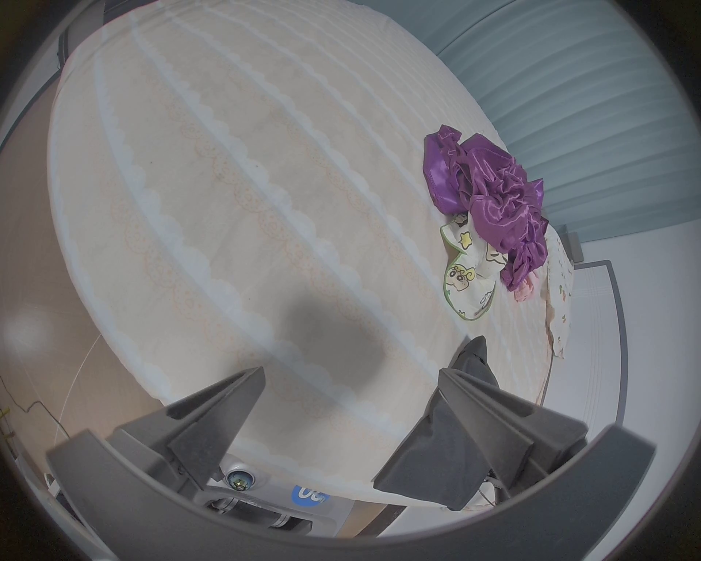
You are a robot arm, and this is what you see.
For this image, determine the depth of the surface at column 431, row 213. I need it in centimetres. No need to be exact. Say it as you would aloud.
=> Twenty-two centimetres
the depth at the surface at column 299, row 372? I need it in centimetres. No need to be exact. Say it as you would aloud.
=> Thirteen centimetres
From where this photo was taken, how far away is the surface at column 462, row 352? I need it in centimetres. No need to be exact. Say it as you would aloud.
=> Twenty-two centimetres
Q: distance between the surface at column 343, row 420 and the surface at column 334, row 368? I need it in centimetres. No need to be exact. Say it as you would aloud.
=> Five centimetres
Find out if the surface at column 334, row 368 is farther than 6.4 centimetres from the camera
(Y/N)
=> Y
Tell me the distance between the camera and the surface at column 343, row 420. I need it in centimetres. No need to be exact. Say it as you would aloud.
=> Fourteen centimetres
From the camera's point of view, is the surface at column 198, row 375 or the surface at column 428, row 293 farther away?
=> The surface at column 428, row 293
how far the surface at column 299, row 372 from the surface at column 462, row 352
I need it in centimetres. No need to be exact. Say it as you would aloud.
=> Twenty-one centimetres
